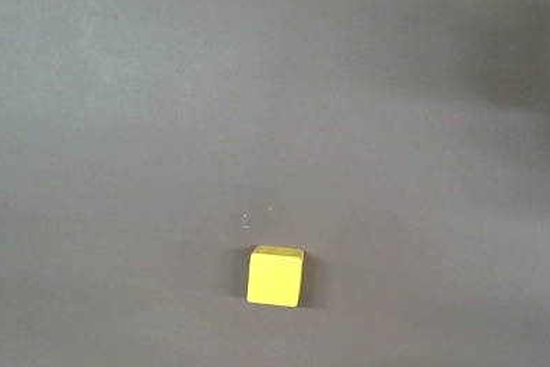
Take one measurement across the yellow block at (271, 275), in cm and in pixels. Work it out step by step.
True span ≈ 5.0 cm
Endpoints: (250, 273), (301, 278)
Apparent span = sqrt((301 - 250)^2 + (278 - 273)^2) = 51 px
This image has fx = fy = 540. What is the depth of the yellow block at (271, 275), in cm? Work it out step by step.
Distance = focal length * true span / apparent span = 540 * 5.0 / 51 = 52.9 cm
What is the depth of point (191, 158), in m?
0.565
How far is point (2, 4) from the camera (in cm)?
55.5
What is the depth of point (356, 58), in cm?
53.5
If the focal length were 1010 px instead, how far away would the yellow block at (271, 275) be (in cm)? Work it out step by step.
Distance = focal length * true span / apparent span = 1010 * 5.0 / 51 = 99.0 cm
